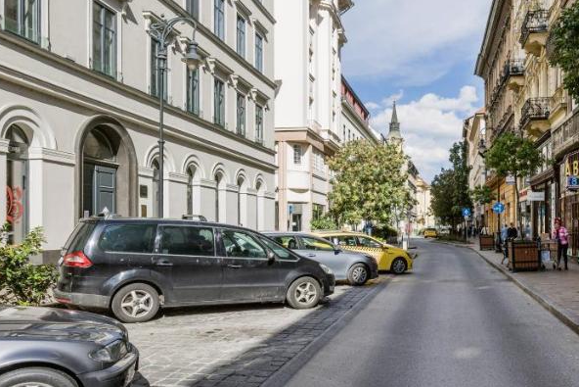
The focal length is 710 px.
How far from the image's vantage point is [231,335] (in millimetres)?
10427

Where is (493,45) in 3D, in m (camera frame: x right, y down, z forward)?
(17.50, -12.69, 58.11)

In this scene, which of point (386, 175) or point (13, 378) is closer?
point (13, 378)

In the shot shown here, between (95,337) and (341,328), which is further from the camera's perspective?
(341,328)

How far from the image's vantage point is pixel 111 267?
1207 centimetres

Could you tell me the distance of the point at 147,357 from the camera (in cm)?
889

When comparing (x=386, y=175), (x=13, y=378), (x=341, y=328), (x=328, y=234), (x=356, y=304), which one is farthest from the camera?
(x=386, y=175)

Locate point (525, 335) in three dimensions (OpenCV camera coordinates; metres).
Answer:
(3.35, 2.02, 9.80)

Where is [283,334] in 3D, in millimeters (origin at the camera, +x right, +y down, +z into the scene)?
(-43, 1990, 10441)

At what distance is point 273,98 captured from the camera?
41.0 metres

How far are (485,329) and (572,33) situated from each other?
459cm

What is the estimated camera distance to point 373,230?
47162mm

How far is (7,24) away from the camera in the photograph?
674 inches

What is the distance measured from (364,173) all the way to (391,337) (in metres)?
36.2

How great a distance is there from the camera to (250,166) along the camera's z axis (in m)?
37.0

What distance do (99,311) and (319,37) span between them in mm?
46996

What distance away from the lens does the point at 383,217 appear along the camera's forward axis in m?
47.4

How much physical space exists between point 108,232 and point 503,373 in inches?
282

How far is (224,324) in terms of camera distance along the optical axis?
456 inches

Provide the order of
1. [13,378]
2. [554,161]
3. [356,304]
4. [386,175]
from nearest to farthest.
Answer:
[13,378] < [356,304] < [554,161] < [386,175]

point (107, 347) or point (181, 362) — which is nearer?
point (107, 347)

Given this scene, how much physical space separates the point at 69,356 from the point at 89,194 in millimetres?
16305

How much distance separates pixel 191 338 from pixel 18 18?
10775 mm
